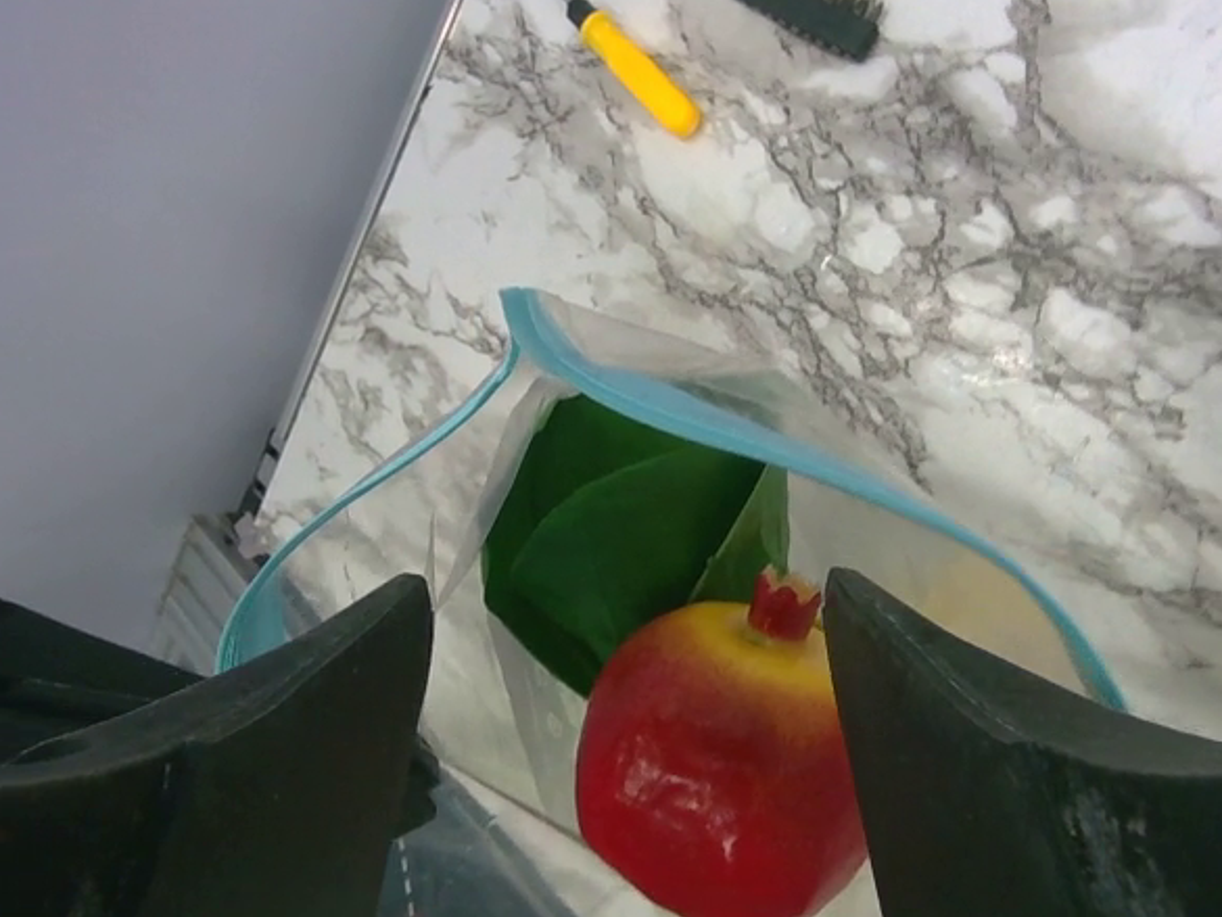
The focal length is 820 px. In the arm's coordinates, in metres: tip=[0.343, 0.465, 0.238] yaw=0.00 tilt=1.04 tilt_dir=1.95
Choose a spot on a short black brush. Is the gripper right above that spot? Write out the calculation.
Short black brush: pixel (809, 5)
Where the gripper would land: (924, 550)
Offset right in the picture ≈ -0.037 m
Offset up in the picture ≈ 0.233 m
Picture right, in the arm's axes = (cos(yaw), sin(yaw)) = (cos(0.00), sin(0.00)) = (1.000, 0.000)
Picture up, in the arm's axes = (-sin(yaw), cos(yaw)) = (0.000, 1.000)
Move = offset right × picture right + offset up × picture up = -0.037 × (1.000, 0.000) + 0.233 × (0.000, 1.000) = (-0.037, 0.233) m
Target = tip + move = (0.343, 0.465) + (-0.037, 0.233) = (0.306, 0.698) m
Length of the move = √((-0.037)² + 0.233²) = 0.236 m
Lined up (within 0.02 m)? 0.236 ≥ 0.02, so no
